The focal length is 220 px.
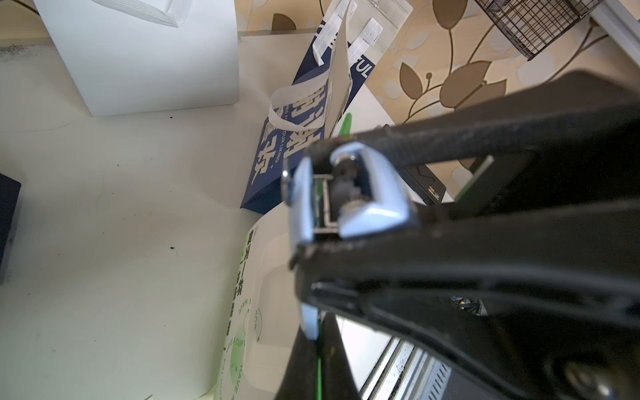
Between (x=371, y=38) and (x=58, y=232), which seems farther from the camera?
(x=371, y=38)

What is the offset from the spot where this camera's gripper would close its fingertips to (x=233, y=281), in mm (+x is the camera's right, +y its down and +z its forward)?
(-127, 63, 236)

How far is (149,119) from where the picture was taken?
0.37 m

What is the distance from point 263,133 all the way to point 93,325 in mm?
340

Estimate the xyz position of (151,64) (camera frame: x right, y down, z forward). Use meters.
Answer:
(-0.250, -0.189, 0.333)

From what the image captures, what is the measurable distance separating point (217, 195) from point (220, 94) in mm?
191

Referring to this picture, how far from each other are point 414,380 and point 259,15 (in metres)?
0.83

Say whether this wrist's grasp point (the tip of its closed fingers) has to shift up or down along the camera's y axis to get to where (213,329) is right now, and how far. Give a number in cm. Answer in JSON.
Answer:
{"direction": "down", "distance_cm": 11.2}

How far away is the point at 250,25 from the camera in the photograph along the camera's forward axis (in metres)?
0.58

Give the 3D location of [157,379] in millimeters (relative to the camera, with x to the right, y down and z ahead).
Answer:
(-187, 196, 259)

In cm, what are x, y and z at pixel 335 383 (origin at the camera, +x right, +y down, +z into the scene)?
(0.5, 4.8, 6.2)

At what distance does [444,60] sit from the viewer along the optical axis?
2.013 feet

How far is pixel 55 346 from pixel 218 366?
0.548 feet

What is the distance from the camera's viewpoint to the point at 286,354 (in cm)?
14.0

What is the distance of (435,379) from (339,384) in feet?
1.58

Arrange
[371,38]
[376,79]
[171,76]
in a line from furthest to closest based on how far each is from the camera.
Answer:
[376,79] → [371,38] → [171,76]

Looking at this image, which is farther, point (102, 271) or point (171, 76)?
point (171, 76)

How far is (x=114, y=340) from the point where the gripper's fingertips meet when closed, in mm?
302

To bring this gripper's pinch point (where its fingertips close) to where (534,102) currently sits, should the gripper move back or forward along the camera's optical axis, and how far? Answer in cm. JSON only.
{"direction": "back", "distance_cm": 3.5}

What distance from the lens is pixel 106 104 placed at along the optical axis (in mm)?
332

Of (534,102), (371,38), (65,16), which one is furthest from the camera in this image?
(371,38)

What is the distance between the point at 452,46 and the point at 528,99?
2.299 ft

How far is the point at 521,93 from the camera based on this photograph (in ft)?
0.21

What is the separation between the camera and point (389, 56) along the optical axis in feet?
2.30

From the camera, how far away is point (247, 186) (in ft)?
1.29

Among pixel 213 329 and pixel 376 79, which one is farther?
pixel 376 79

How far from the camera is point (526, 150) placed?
58 mm
